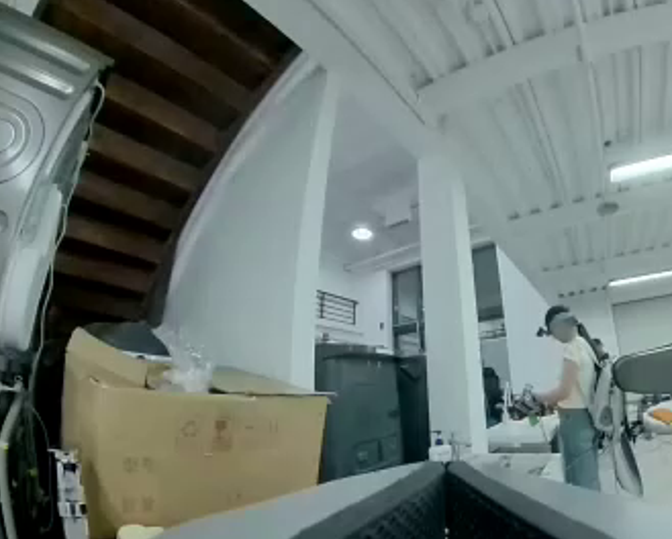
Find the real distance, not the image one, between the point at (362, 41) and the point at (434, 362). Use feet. 5.7
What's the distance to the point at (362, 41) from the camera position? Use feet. 4.8
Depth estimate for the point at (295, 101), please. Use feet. 5.8
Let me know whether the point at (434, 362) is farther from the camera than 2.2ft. yes
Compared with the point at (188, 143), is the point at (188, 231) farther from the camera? yes
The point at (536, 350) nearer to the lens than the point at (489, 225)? no
